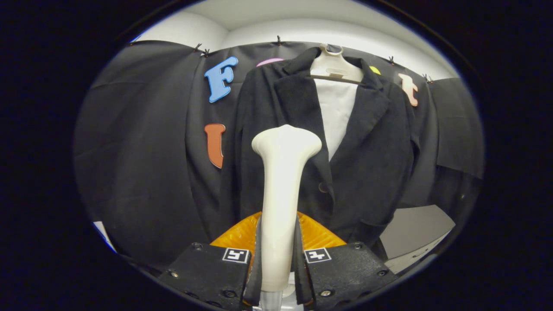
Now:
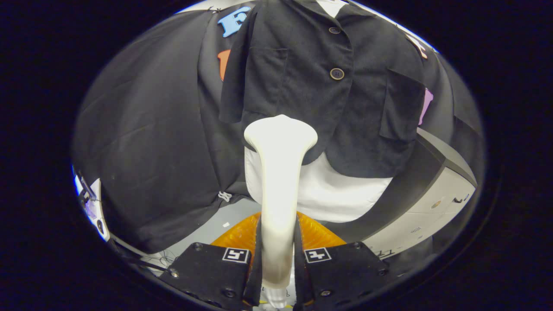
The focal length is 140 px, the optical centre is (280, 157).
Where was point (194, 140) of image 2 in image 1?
[187, 213]
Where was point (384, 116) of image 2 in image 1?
hidden
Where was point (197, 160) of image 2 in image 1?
[191, 228]
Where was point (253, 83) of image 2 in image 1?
hidden
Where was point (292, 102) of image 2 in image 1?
hidden
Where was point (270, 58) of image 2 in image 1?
hidden
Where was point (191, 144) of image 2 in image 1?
[185, 216]
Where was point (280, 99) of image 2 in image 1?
hidden
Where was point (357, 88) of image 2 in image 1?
hidden
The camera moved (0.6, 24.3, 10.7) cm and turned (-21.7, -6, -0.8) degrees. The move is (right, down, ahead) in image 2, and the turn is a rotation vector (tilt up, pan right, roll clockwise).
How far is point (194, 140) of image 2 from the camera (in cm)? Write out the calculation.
Same point in image 1: (187, 213)
Lens distortion: too large to triangulate
Depth ≈ 76.4 cm
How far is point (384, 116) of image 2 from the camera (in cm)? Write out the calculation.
Same point in image 1: hidden, so can't triangulate
Depth ≈ 18.1 cm
